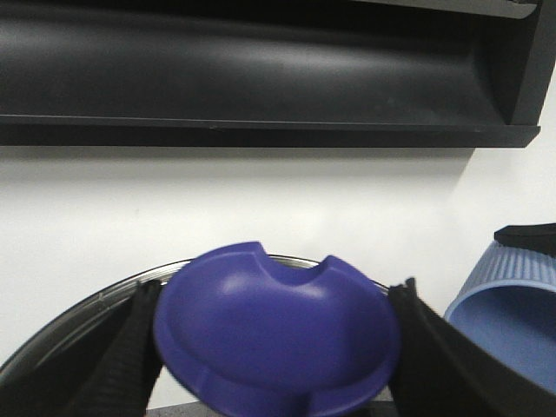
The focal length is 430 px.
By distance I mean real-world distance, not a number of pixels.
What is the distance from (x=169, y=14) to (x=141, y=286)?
294 millimetres

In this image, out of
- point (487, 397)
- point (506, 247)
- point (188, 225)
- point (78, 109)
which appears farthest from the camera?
point (188, 225)

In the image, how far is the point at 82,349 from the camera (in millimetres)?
79

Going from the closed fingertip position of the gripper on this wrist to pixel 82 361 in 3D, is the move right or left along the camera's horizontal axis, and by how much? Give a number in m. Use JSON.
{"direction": "left", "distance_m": 0.032}

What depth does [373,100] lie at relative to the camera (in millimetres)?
386

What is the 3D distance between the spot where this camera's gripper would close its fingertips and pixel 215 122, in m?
0.234

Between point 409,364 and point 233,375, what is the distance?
3.8 cm

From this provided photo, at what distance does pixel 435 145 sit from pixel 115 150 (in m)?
0.290

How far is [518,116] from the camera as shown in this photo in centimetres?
40.9

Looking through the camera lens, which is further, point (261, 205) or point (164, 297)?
point (261, 205)

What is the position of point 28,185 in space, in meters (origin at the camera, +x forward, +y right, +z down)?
(0.366, -0.212, -0.005)

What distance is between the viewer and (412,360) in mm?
83

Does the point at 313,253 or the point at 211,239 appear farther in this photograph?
the point at 313,253

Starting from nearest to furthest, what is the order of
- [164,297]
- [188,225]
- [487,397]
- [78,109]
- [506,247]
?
[487,397]
[164,297]
[506,247]
[78,109]
[188,225]

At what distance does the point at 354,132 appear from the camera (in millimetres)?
368

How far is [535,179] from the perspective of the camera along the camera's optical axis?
528 mm

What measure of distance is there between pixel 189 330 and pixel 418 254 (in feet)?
1.483

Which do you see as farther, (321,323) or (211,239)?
(211,239)

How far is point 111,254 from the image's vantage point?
0.402 metres

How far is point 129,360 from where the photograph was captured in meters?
0.076

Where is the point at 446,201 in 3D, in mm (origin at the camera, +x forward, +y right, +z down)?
(500, 196, 12)

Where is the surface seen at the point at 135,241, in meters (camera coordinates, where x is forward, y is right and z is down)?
(0.405, -0.135, 0.048)

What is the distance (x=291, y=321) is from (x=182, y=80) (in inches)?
10.72

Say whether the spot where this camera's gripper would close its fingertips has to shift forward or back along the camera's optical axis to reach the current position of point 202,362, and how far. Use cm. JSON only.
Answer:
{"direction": "back", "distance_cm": 2.3}

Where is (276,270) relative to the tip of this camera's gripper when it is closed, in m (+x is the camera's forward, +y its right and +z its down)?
(0.000, 0.000, -0.011)

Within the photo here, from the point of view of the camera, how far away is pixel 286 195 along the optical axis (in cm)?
43.9

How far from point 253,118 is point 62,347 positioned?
237 millimetres
